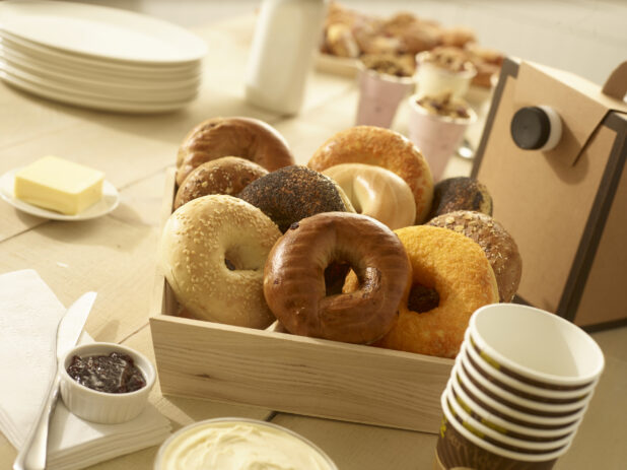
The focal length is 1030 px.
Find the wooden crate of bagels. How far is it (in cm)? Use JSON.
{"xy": [321, 275], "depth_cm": 74.1}
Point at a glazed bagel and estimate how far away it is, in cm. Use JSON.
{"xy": [308, 277], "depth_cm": 72.9}
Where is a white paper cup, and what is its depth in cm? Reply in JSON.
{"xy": [536, 346], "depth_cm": 68.5}
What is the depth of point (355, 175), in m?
0.89
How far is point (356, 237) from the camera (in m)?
0.74
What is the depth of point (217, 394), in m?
0.75
